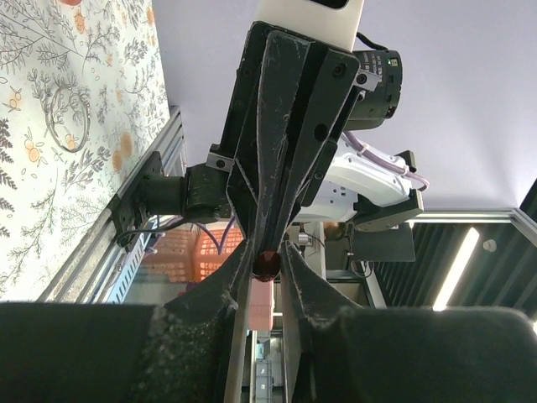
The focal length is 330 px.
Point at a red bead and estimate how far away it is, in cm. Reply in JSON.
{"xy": [267, 264], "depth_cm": 15.2}
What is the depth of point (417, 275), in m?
4.056
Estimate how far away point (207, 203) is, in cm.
47.4
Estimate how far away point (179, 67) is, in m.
0.703
